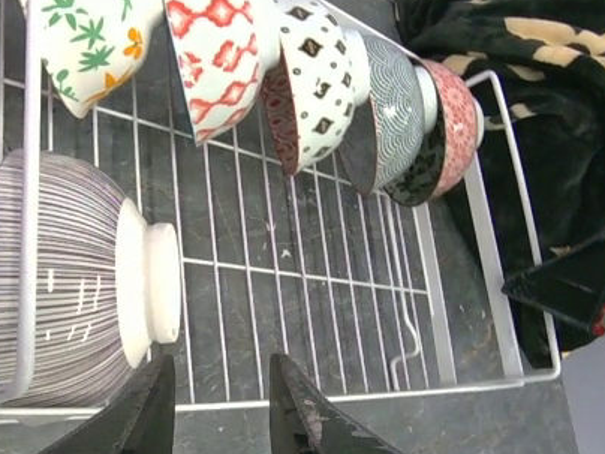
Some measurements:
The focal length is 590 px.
gap fingertips the bowl at column 98, row 9	18.1 cm
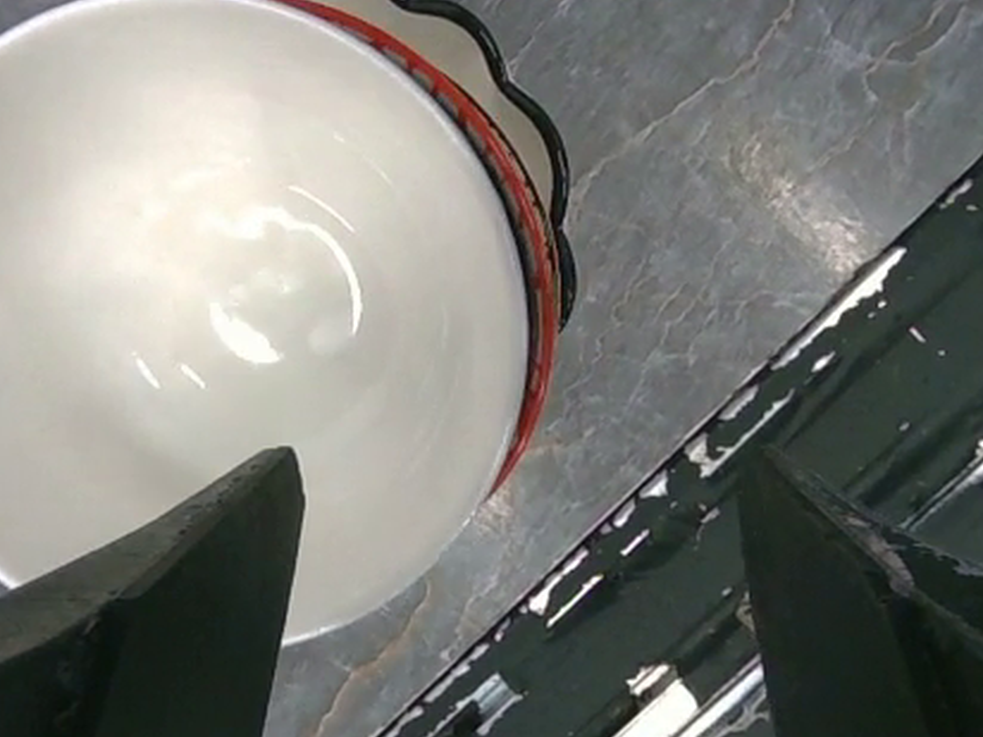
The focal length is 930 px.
gap fingertips the white bowl at column 177, row 237	8.6 cm
